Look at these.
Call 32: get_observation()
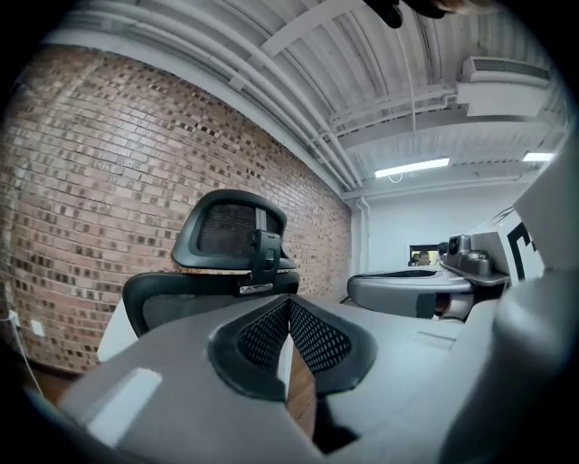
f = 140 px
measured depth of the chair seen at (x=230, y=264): 0.9 feet.
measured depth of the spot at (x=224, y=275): 0.9 feet.
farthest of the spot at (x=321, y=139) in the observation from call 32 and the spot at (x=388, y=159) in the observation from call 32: The spot at (x=388, y=159) in the observation from call 32.
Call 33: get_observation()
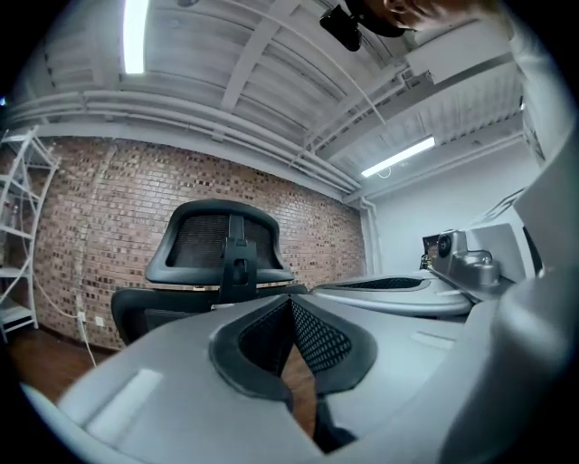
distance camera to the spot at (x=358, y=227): 10.4 feet.
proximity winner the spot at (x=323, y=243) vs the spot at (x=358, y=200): The spot at (x=323, y=243).
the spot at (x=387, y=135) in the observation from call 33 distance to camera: 5.5 feet.
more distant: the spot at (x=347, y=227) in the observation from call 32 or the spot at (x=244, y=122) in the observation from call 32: The spot at (x=347, y=227) in the observation from call 32.
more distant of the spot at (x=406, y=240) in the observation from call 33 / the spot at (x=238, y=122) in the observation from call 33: The spot at (x=406, y=240) in the observation from call 33.
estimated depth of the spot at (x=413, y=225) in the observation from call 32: 7.6 feet.
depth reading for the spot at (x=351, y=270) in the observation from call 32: 10.1 feet.
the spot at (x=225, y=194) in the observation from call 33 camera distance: 4.9 feet.
